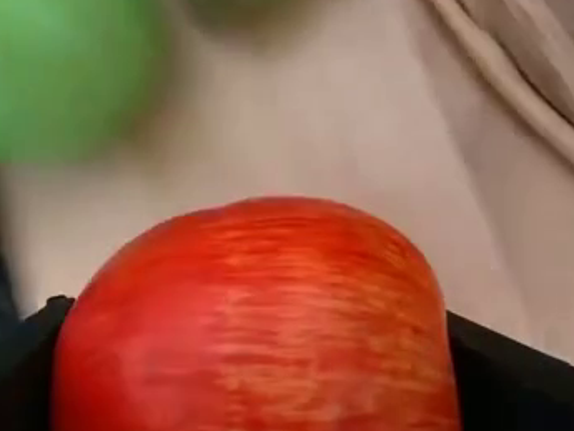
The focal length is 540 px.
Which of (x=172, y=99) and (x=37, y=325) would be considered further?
(x=172, y=99)

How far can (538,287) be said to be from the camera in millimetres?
150

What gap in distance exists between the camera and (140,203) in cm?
15.8

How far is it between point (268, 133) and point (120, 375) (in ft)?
0.323

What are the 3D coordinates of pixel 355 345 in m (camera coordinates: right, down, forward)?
(0.008, 0.017, 0.072)

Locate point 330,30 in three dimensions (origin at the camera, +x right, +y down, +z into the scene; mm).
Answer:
(11, -51, 154)

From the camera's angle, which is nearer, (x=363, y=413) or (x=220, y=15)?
(x=363, y=413)

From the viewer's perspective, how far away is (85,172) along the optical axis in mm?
159

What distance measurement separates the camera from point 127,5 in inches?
5.28

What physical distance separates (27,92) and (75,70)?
1.3 centimetres

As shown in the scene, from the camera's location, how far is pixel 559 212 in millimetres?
150

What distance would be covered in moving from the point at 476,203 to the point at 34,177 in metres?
0.130

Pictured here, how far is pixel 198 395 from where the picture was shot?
0.220 feet

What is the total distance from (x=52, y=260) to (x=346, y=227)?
113 millimetres

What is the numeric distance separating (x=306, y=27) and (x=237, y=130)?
0.035 meters

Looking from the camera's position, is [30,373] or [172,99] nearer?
[30,373]

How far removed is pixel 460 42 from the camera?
0.152m

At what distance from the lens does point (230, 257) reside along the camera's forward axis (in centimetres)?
7.6

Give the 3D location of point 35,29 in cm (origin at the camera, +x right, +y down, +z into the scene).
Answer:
(-5.9, -4.4, 11.8)

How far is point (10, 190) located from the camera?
0.528 ft

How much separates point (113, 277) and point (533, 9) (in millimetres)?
127
